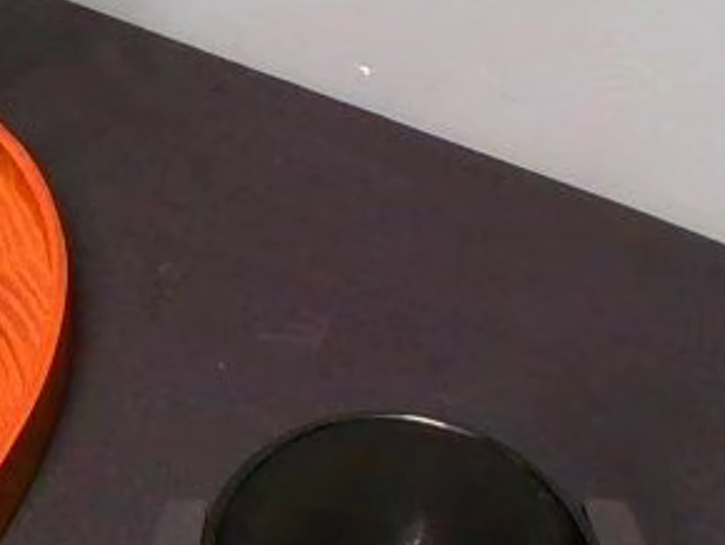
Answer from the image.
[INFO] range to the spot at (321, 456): 187 mm
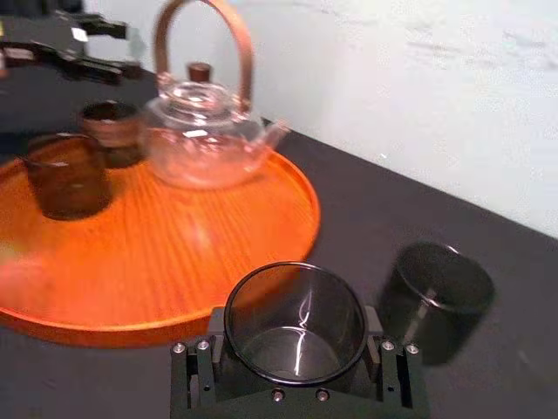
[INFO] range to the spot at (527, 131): 383 mm
